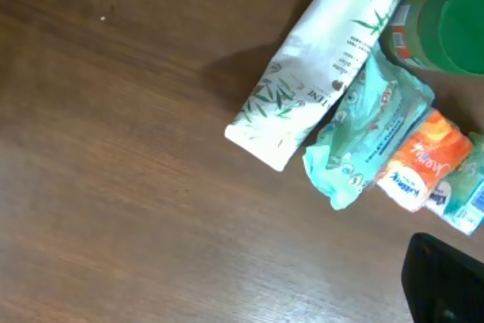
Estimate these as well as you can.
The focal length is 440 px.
Which direction, right or left, do you sweep the blue-green packet at (467,197) to get it closer to the gripper, as the camera sees it?

left

To get closer to the blue-green packet at (467,197), which way should the gripper slide sideways in the camera's view, right or left?

right

